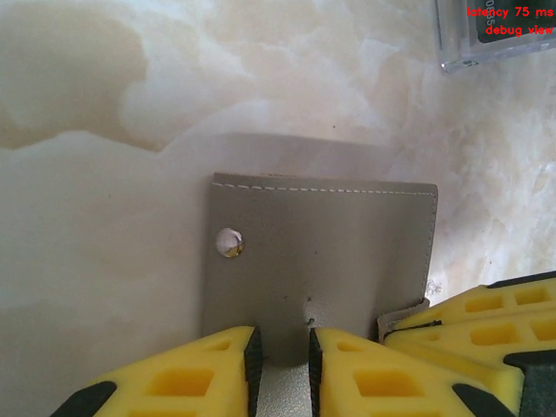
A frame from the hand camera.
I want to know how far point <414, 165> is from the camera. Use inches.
5.8 inches.
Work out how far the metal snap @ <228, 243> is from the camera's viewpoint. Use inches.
The depth is 3.5 inches.
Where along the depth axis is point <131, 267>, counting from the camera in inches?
Approximately 3.3 inches.
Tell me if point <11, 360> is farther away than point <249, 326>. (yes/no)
No.
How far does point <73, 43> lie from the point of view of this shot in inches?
Maybe 2.8 inches.
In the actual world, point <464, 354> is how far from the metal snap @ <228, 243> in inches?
2.3 inches or so.
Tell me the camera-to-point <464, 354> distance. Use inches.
Maybe 3.3 inches.
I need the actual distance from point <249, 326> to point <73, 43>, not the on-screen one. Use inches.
Roughly 2.8 inches.
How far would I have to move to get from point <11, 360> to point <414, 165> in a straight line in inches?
Straight line: 5.4 inches.
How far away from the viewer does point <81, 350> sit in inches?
The camera is 3.1 inches from point <81, 350>.
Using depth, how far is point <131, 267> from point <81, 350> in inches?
It comes to 0.8 inches.
